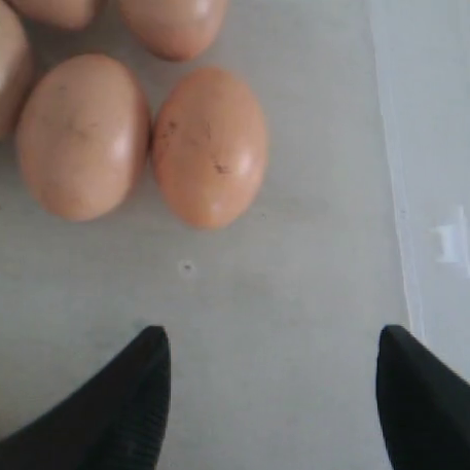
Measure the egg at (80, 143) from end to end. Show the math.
Real size ≈ 5.7 cm
Edges: (44, 208), (123, 66)
Size in pixels = sqrt((123 - 44)^2 + (208 - 66)^2) = 162 px
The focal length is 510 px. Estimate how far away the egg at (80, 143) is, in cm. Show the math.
Distance = focal length * real size / size in pixels = 510 * 5.7 / 162 = 17.9 cm
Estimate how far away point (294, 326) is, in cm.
22.6
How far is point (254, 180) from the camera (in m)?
0.185
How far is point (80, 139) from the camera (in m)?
0.166
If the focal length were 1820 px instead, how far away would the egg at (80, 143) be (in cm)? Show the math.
Distance = focal length * real size / size in pixels = 1820 * 5.7 / 162 = 64.0 cm
